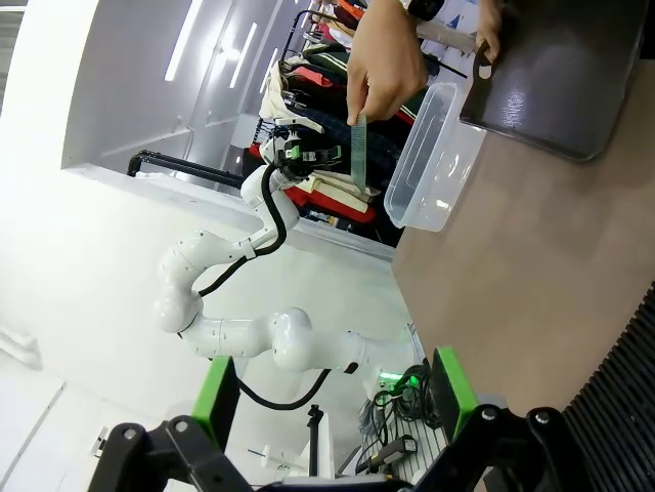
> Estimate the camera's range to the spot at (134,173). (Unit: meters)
2.125 meters
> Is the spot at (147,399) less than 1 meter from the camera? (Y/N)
N
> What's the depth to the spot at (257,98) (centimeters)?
609.6 centimeters
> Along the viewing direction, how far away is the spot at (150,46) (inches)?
89.9 inches
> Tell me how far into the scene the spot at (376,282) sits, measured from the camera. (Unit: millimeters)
2092 millimeters
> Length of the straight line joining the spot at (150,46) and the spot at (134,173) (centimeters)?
108.3 centimeters
